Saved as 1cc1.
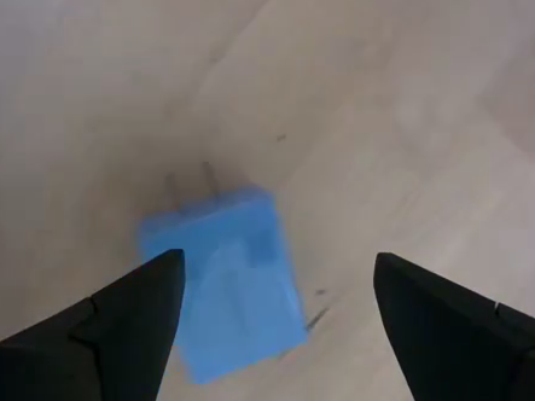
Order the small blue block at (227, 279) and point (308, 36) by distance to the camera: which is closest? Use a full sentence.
Measured from the camera, the closer of the small blue block at (227, 279) and point (308, 36) is the small blue block at (227, 279).
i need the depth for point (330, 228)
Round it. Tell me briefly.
Point (330, 228) lies at roughly 16 cm from the camera.
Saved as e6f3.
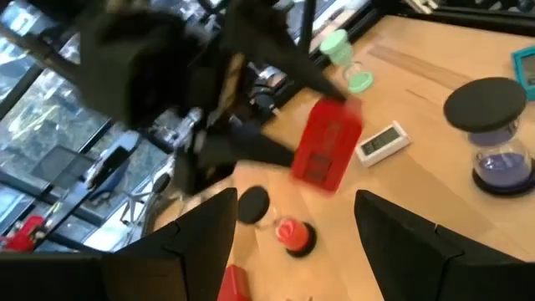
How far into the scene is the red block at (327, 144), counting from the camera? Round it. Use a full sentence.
The range from the camera to the red block at (327, 144) is 15 cm.
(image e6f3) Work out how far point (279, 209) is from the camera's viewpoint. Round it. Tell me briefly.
In camera coordinates, point (279, 209) has a depth of 41 cm.
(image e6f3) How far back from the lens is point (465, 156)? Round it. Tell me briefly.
In camera coordinates, point (465, 156) has a depth of 27 cm.
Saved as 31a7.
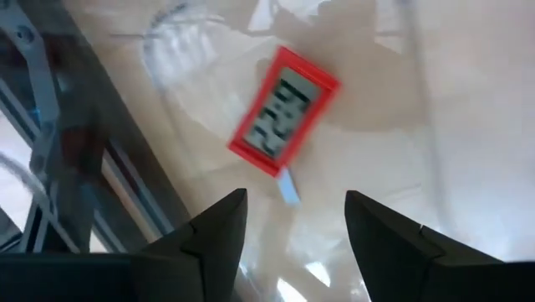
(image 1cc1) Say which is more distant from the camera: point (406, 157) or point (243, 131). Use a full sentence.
Between point (406, 157) and point (243, 131), the one lying at greater depth is point (406, 157).
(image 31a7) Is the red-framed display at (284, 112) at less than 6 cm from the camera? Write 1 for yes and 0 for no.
0
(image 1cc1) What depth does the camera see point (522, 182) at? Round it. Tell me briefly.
Point (522, 182) is at a depth of 19 cm.
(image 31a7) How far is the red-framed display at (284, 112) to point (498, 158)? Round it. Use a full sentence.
Measured in 3D, the distance from the red-framed display at (284, 112) to point (498, 158) is 12 cm.
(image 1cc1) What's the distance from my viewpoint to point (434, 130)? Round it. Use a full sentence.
By my estimate, point (434, 130) is 17 cm from the camera.
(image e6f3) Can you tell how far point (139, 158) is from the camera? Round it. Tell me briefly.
Point (139, 158) lies at roughly 332 cm from the camera.
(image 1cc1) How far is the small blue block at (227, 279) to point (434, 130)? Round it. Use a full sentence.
As the crow flies, the small blue block at (227, 279) to point (434, 130) is 11 cm.
